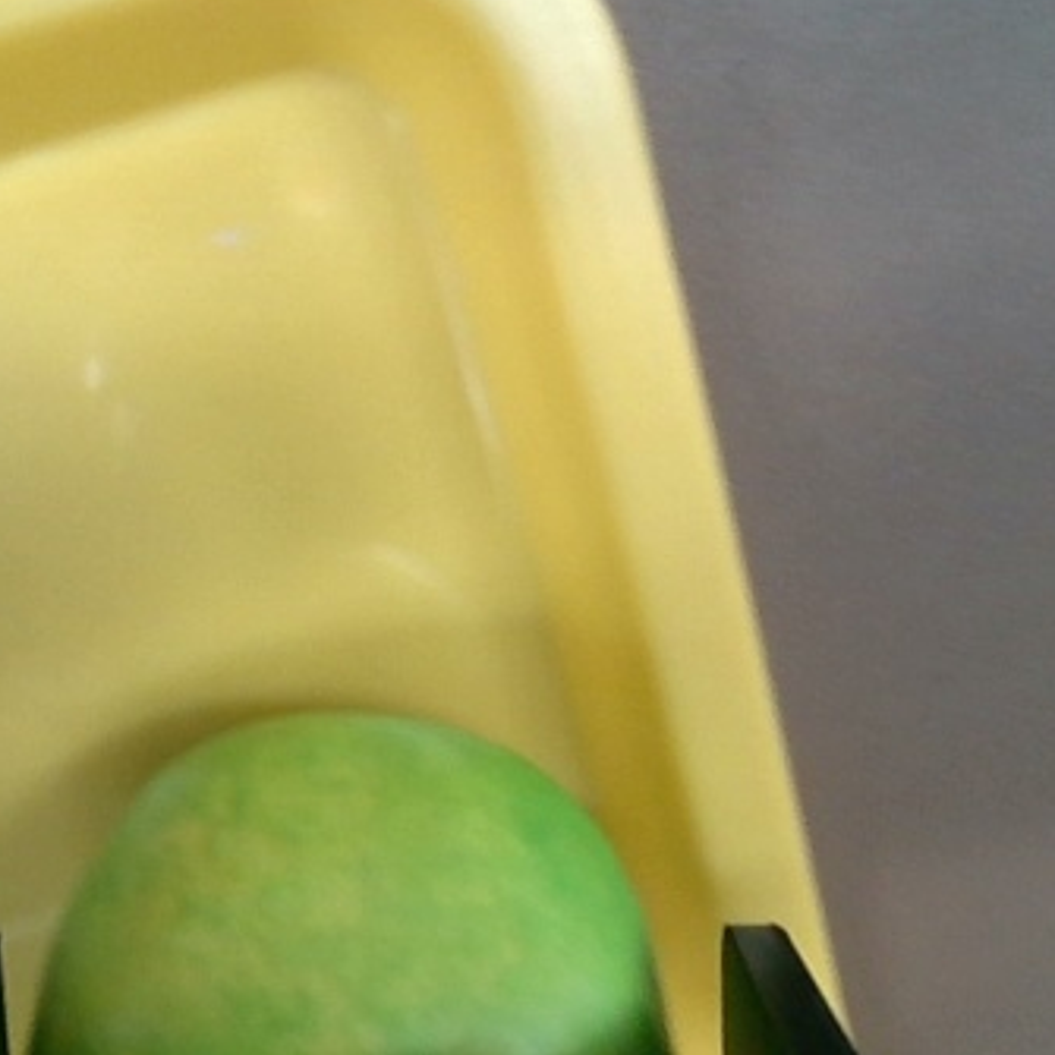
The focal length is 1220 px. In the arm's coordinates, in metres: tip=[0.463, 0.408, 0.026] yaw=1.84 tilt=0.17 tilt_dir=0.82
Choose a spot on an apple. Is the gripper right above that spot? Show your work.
Apple: pixel (351, 987)
Spot straight below the gripper: (364, 952)
Error right in the image: about -0.002 m
Error up in the image: about 0.022 m, ignoring height (the point only appears below the landing spot because of the viewpoint)
Image right, in the arm's axes = (cos(yaw), sin(yaw)) = (cos(1.84), sin(1.84)) = (-0.266, 0.964)
Image up, in the arm's axes = (-sin(yaw), cos(yaw)) = (-0.964, -0.266)
Move = error right * image right + error up * image up = -0.002 * (-0.266, 0.964) + 0.022 * (-0.964, -0.266) = (-0.021, -0.008) m
Target = tip + move = (0.463, 0.408) + (-0.021, -0.008) = (0.442, 0.400) m
Length of the move = sqrt((-0.021)^2 + (-0.008)^2) = 0.022 m
Lined up (within 0.02 m)? 0.022 >= 0.02, so no
